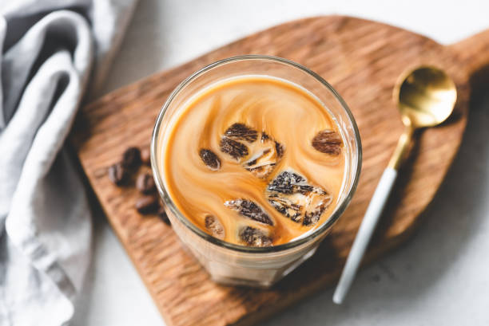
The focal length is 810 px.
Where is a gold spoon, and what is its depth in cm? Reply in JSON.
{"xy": [416, 112], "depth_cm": 41.3}
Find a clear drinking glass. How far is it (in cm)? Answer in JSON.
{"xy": [237, 254], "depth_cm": 32.8}
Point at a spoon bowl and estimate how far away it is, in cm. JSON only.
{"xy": [425, 96], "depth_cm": 41.4}
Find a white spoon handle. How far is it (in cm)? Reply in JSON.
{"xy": [365, 234], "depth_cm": 39.0}
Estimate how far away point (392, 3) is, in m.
0.465
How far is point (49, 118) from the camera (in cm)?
40.2
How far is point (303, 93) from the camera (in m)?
0.368
